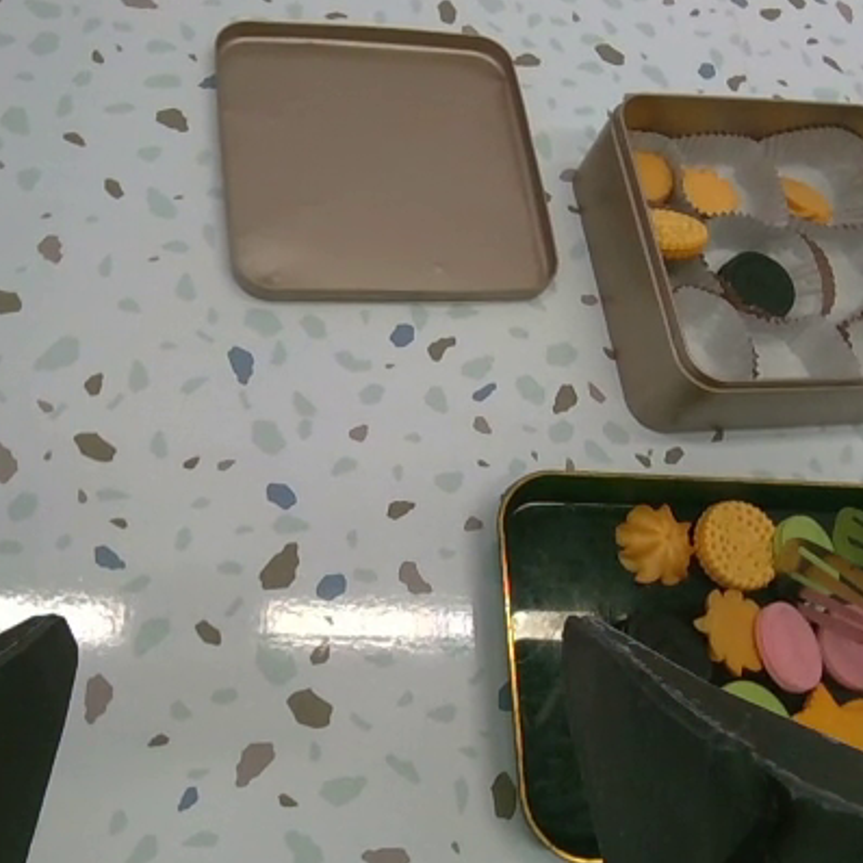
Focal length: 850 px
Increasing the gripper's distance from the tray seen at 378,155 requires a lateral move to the left.
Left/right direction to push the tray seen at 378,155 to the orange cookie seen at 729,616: right.
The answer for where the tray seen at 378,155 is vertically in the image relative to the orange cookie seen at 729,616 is up.
